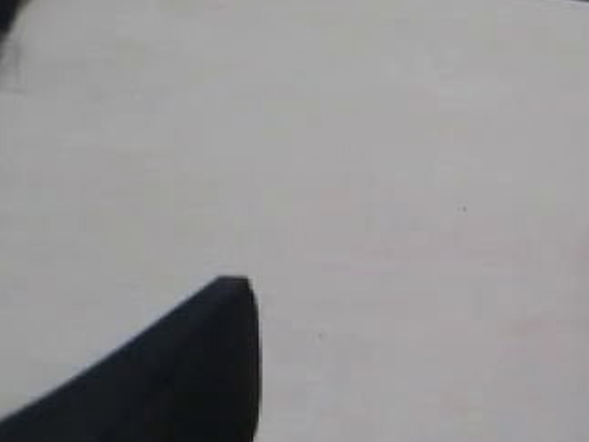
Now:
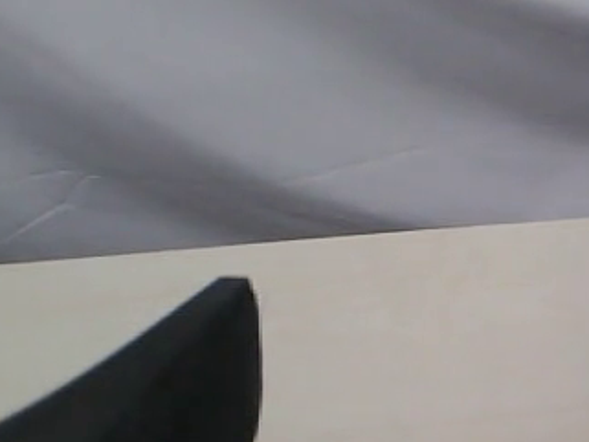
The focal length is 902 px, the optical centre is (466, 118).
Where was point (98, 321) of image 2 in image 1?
[317, 28]
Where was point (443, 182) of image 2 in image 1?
out of view
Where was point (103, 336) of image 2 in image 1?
[323, 46]
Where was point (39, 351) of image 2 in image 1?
[261, 46]
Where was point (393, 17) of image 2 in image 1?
out of view
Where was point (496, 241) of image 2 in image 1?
out of view
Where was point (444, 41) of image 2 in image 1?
out of view
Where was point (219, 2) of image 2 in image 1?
out of view
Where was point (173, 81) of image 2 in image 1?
out of view
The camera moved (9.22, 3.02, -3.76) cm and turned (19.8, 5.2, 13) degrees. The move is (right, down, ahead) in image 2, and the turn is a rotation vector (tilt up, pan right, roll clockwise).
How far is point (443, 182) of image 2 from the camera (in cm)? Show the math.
In image 1: out of view, so can't triangulate
Estimated depth ≈ 90.3 cm
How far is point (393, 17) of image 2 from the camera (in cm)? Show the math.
In image 1: out of view, so can't triangulate
Estimated depth ≈ 80.4 cm
